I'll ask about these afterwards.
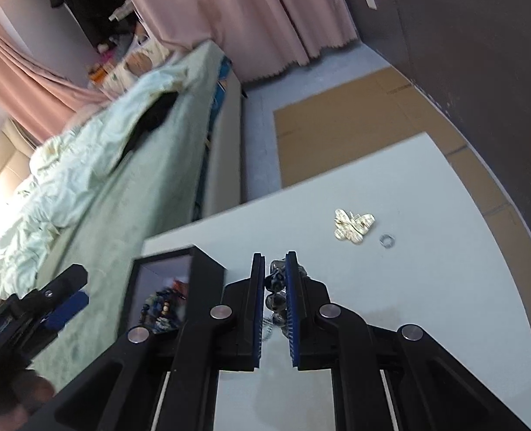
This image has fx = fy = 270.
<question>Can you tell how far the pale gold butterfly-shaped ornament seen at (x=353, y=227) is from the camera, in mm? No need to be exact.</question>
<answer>254 mm</answer>
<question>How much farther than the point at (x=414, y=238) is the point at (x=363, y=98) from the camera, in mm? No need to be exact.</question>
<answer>844 mm</answer>
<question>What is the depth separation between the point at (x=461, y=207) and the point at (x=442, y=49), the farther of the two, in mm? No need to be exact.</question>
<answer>376 mm</answer>
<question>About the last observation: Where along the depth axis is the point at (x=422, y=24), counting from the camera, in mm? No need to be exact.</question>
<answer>602 mm</answer>
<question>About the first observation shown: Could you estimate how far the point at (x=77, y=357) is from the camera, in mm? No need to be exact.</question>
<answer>337 mm</answer>
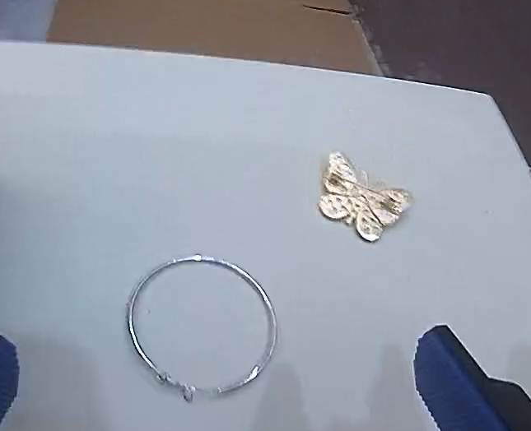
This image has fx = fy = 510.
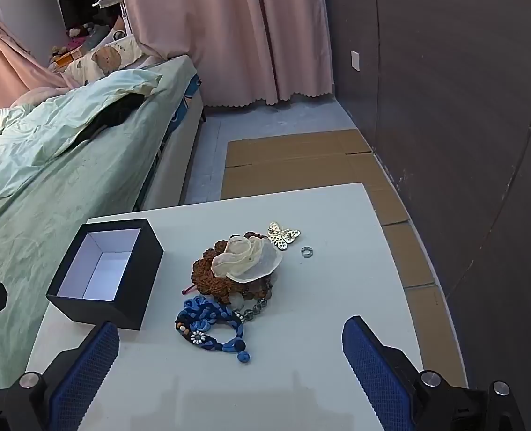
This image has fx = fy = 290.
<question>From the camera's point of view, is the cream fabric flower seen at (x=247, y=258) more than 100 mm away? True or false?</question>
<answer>true</answer>
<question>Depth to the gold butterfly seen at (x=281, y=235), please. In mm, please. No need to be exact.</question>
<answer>342 mm</answer>
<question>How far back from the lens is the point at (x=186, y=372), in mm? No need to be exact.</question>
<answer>235 mm</answer>
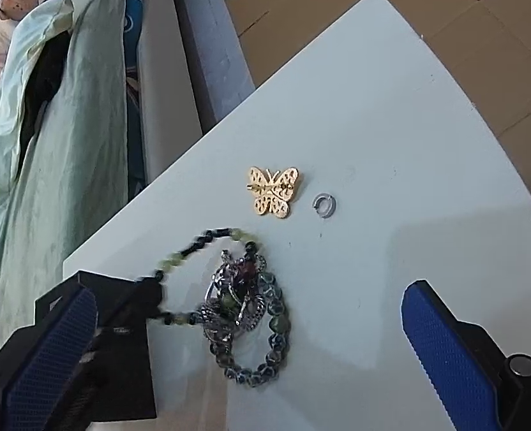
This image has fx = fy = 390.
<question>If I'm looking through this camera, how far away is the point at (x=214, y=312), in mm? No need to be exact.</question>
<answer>233 mm</answer>
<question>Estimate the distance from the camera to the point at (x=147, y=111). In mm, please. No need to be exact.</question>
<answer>779 mm</answer>
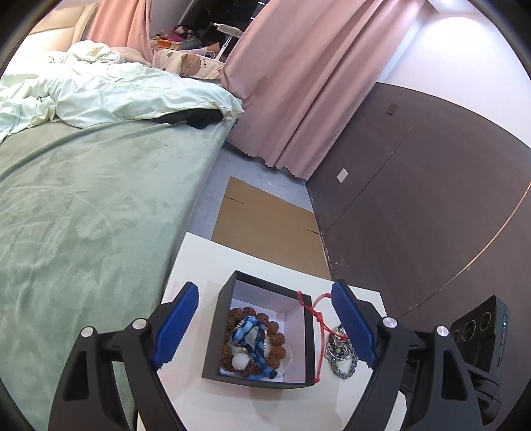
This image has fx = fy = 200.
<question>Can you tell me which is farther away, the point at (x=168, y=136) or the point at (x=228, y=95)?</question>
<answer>the point at (x=228, y=95)</answer>
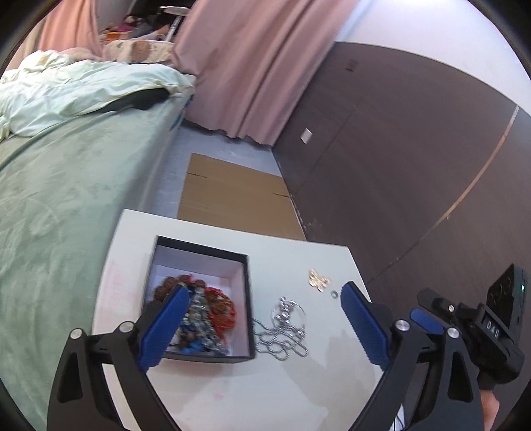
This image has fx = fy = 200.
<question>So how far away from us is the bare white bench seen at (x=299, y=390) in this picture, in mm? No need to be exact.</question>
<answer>191 mm</answer>
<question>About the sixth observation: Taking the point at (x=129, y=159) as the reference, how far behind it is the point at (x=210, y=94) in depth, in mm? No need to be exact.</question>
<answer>894 mm</answer>
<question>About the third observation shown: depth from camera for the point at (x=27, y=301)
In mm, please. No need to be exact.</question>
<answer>310 mm</answer>
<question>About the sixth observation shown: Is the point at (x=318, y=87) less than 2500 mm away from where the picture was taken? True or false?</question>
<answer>true</answer>
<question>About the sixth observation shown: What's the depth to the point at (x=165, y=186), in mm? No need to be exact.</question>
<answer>932 mm</answer>
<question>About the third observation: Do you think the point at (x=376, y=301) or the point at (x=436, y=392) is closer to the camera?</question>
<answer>the point at (x=436, y=392)</answer>
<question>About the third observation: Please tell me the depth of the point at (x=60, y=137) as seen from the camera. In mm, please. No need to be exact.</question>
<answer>667 mm</answer>
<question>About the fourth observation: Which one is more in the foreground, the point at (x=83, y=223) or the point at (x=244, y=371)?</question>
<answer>the point at (x=244, y=371)</answer>
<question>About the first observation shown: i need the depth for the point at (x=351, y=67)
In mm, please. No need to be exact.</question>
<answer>1249 mm</answer>
